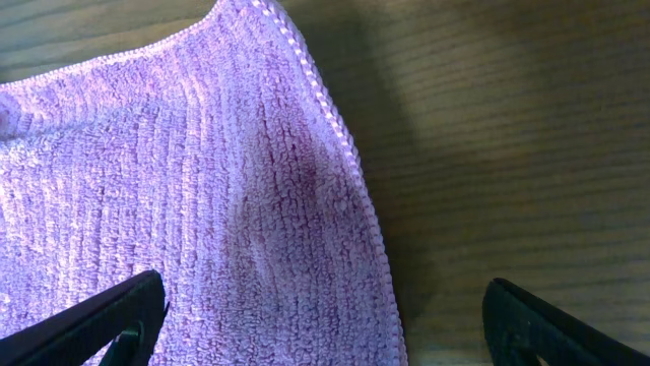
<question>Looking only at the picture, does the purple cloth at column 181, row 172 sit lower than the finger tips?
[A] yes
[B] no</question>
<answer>[B]</answer>
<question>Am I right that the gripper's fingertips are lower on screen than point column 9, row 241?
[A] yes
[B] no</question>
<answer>[A]</answer>
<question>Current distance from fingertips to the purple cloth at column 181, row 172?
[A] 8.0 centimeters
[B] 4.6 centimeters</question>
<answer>[A]</answer>
